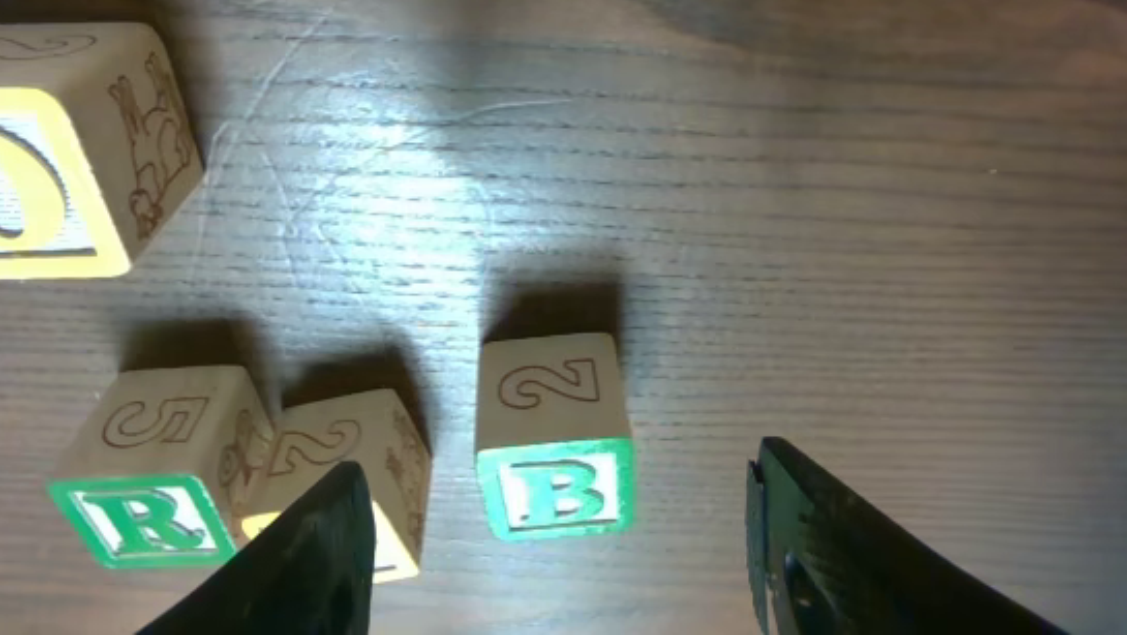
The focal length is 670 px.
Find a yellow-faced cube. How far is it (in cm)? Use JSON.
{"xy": [42, 147], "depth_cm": 8.8}
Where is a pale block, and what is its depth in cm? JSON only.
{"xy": [151, 487], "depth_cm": 12.8}
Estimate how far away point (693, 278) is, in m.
0.142
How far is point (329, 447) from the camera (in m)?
0.145
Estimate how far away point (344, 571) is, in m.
0.082
